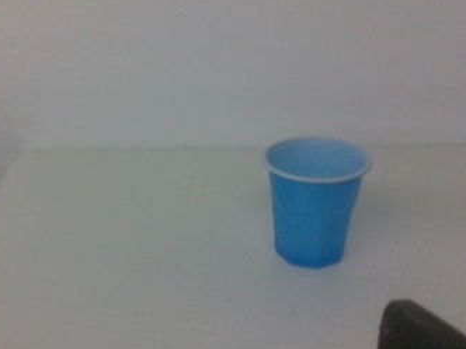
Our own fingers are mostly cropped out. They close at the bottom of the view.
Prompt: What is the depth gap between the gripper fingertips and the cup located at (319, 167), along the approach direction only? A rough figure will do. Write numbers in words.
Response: thirteen inches

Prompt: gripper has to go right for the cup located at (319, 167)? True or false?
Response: true

